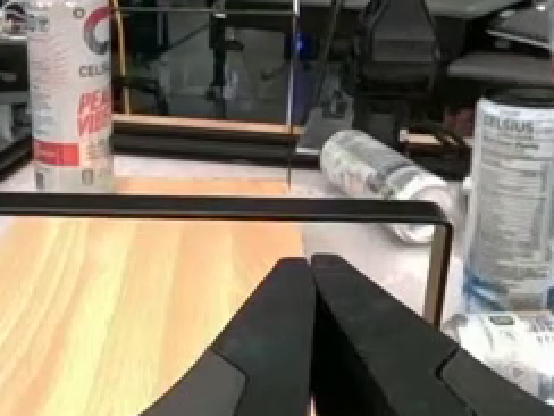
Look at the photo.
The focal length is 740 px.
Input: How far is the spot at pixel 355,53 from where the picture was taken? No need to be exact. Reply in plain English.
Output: The spot at pixel 355,53 lies at roughly 73cm from the camera.
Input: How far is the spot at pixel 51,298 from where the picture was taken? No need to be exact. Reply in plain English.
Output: The spot at pixel 51,298 lies at roughly 40cm from the camera.
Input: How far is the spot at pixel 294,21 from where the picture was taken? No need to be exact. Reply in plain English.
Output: The spot at pixel 294,21 lies at roughly 108cm from the camera.
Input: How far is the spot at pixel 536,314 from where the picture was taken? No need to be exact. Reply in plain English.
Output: The spot at pixel 536,314 lies at roughly 38cm from the camera.
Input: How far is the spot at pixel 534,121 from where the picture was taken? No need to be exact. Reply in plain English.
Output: The spot at pixel 534,121 lies at roughly 39cm from the camera.
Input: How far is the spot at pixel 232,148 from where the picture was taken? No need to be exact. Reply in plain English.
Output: The spot at pixel 232,148 lies at roughly 82cm from the camera.
